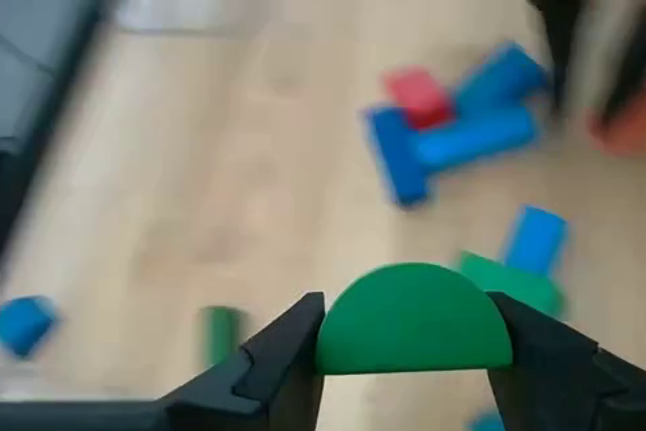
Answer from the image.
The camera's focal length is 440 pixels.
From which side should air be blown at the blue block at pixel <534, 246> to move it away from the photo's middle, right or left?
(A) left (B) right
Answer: A
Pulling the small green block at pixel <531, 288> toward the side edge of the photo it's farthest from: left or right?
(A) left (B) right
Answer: A
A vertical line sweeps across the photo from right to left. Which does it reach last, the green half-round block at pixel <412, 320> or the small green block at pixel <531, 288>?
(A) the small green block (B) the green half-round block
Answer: B
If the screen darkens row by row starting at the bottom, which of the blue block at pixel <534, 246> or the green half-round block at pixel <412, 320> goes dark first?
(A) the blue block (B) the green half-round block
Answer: B
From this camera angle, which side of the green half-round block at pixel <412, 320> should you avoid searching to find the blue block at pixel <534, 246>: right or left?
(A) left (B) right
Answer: A
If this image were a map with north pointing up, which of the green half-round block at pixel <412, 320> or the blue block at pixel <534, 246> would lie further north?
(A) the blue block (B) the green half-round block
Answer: A
